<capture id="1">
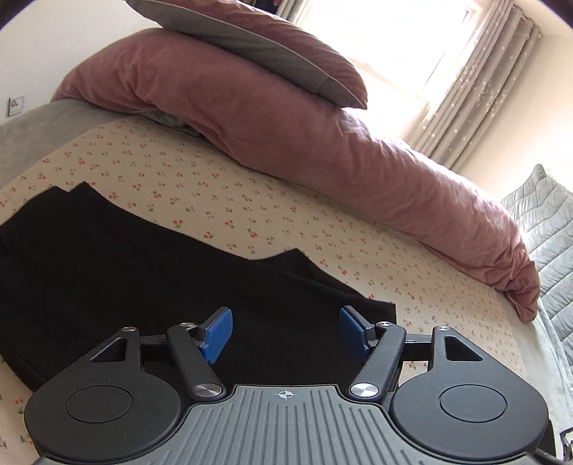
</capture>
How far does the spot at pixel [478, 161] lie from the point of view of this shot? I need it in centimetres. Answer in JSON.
{"estimate_cm": 196.0}
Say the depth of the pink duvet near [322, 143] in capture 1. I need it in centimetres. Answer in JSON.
{"estimate_cm": 47.5}
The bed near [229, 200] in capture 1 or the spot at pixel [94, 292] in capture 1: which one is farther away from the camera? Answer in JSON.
{"estimate": "bed near [229, 200] in capture 1"}
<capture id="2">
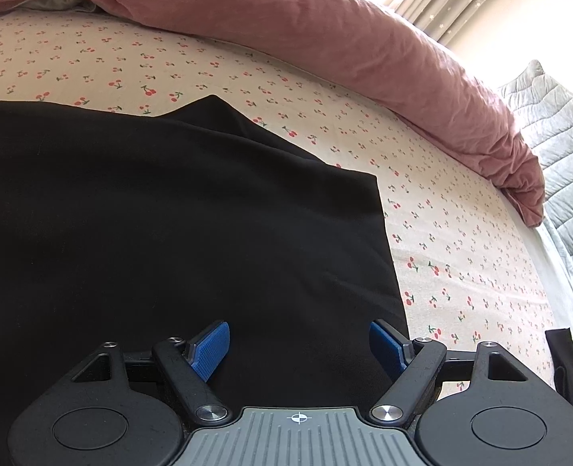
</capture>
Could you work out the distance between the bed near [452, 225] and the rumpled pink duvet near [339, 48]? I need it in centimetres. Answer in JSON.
{"estimate_cm": 31.4}
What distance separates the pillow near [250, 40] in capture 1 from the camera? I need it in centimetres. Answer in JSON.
{"estimate_cm": 44.4}
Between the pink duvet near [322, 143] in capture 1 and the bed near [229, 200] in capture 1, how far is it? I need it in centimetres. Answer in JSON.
{"estimate_cm": 20.8}
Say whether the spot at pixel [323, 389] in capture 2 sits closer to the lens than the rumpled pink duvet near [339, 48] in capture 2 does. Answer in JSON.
{"estimate": true}
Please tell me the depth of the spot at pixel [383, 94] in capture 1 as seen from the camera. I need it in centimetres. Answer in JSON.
{"estimate_cm": 197.7}
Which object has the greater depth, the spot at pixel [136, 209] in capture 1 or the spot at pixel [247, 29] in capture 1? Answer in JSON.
{"estimate": "spot at pixel [247, 29] in capture 1"}
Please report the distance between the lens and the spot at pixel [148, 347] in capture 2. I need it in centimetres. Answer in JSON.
{"estimate_cm": 11.6}
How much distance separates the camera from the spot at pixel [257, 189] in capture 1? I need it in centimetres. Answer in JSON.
{"estimate_cm": 47.4}
